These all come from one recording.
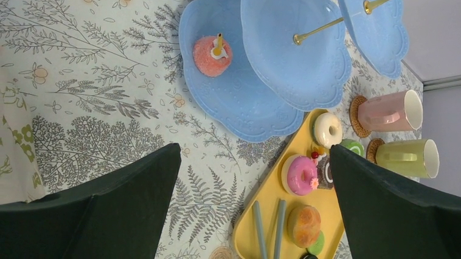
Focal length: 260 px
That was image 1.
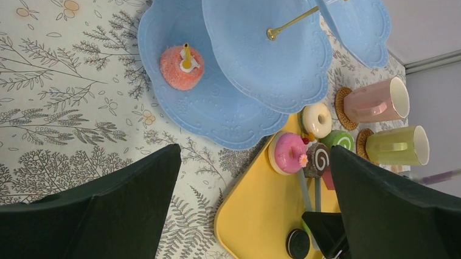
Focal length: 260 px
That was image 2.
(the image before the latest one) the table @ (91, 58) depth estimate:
11 inches.
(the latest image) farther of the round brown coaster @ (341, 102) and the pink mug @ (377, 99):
The round brown coaster.
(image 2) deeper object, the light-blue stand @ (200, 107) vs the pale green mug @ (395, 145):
The pale green mug.
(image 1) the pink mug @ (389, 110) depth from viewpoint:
20 inches.
